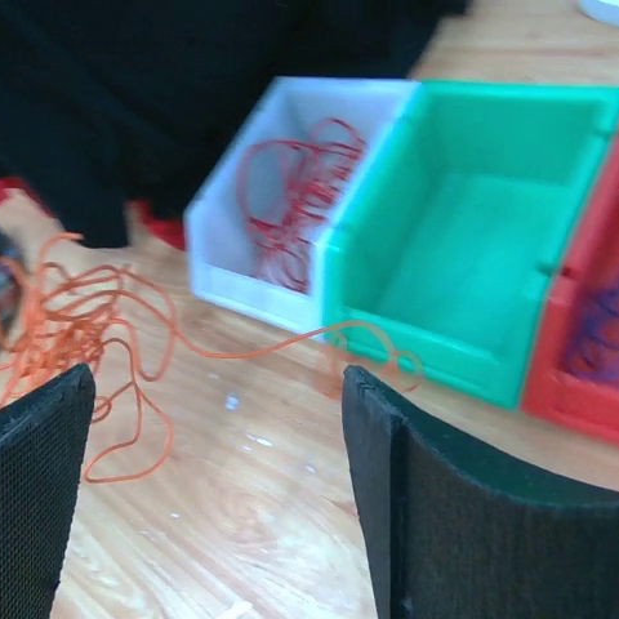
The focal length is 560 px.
If this photo were rotated a quarter turn clockwise, which part would the green plastic bin at (x=453, y=231) end up in, bottom or top?
[A] bottom
[B] top
A
If the green plastic bin at (x=453, y=231) swapped spots with whatever lies at the centre of the frame, would the green plastic bin at (x=453, y=231) head left or right?
[A] right
[B] left
B
